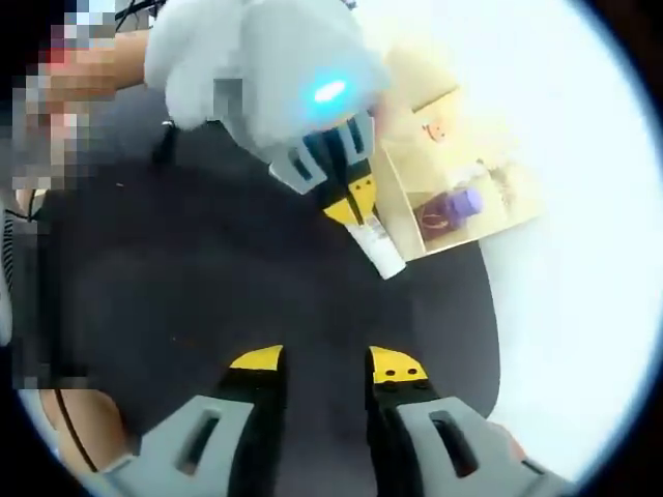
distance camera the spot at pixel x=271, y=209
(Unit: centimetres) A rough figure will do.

21

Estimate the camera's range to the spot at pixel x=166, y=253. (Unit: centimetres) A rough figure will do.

16

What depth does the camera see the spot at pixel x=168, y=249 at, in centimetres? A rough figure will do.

16

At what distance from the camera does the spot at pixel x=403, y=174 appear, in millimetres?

245

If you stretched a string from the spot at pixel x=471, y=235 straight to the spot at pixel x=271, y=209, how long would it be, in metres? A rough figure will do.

0.22

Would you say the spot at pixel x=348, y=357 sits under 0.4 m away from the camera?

Yes.

